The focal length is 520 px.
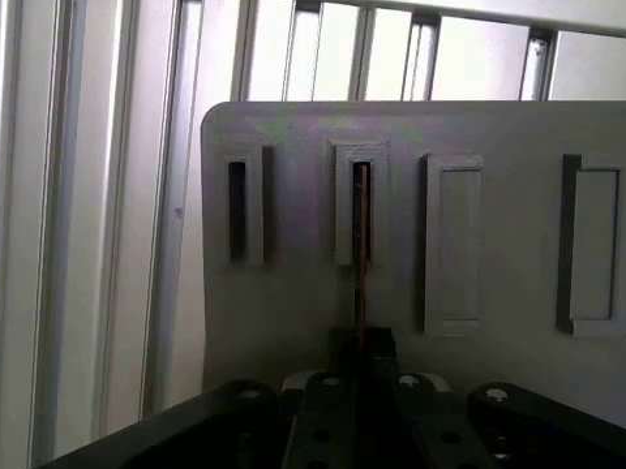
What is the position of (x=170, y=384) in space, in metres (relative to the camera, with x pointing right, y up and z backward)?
(-0.052, -0.054, -0.189)

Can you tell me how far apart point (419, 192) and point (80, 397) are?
5.59 inches

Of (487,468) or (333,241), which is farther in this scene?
(333,241)

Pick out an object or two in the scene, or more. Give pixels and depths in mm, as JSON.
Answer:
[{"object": "grey fixture plate", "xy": [298, 219], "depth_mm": 169}, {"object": "slotted peg", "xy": [343, 206], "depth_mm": 163}]

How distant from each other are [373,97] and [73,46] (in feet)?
0.342

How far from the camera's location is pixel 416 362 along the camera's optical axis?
17.5cm

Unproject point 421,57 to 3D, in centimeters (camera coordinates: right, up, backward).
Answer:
(3.7, 5.9, -17.0)

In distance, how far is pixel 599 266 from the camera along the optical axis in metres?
0.163

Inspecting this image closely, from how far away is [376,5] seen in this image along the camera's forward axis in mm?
168

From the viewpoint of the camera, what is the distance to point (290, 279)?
0.565 ft

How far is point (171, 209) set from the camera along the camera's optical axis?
18.0cm

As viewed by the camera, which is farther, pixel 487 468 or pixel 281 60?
pixel 281 60

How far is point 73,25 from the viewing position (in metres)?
0.173

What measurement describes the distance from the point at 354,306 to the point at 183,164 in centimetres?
7.6

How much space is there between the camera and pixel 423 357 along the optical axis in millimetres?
175

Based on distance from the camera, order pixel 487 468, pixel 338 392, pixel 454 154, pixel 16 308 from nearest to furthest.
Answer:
1. pixel 487 468
2. pixel 338 392
3. pixel 454 154
4. pixel 16 308

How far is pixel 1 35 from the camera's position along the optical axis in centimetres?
17.3
